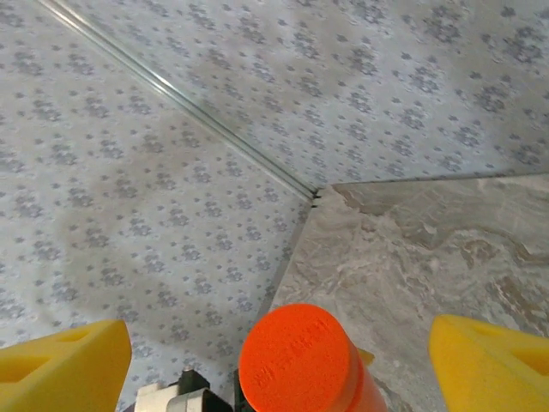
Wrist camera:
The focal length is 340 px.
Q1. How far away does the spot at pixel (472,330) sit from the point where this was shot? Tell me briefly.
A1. Its depth is about 7.9 cm.

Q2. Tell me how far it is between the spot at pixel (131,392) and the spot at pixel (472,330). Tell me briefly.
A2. Roughly 81.6 cm.

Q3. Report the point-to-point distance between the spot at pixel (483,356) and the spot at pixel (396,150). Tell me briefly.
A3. ~60.0 cm

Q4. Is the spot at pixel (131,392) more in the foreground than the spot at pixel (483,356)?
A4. no

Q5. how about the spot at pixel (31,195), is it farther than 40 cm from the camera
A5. yes

